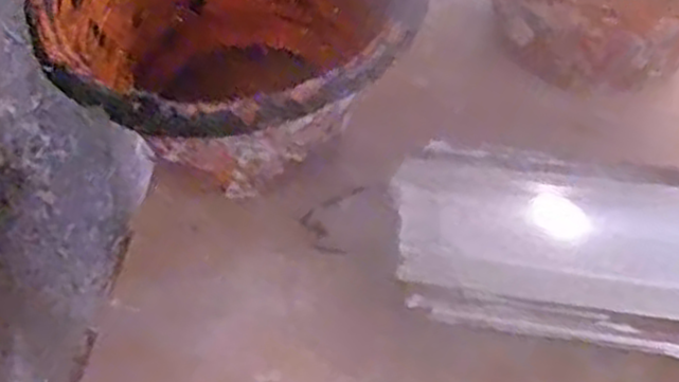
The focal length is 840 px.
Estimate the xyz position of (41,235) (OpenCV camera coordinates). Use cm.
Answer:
(-38.3, 5.8, 105.4)

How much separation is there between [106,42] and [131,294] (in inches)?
7.26

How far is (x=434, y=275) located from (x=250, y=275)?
13.1cm

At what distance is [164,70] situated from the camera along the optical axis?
0.670 meters

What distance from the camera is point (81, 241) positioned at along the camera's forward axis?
1181 mm

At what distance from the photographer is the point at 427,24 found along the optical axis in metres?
0.740

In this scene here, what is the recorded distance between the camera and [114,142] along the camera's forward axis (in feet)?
4.093

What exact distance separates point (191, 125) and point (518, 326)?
234 millimetres

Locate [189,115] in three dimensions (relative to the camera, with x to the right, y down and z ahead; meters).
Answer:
(-0.086, -0.043, 0.473)

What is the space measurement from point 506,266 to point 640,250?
0.081m

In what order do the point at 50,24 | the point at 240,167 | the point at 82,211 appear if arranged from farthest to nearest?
the point at 82,211 > the point at 240,167 > the point at 50,24

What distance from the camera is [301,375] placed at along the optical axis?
1.814 feet

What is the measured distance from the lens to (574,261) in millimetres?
542

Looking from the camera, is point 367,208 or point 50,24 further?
point 367,208

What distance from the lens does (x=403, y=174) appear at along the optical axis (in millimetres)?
573

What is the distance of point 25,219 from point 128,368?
1.714ft

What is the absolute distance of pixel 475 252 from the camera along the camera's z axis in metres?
0.544

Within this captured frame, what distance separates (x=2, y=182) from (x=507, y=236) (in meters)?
0.576

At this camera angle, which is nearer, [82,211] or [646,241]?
[646,241]

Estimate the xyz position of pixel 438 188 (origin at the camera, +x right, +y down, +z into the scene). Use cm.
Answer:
(6.3, -0.2, 56.2)

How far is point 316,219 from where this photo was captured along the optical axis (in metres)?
0.613

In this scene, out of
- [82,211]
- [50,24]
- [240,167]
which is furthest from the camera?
[82,211]
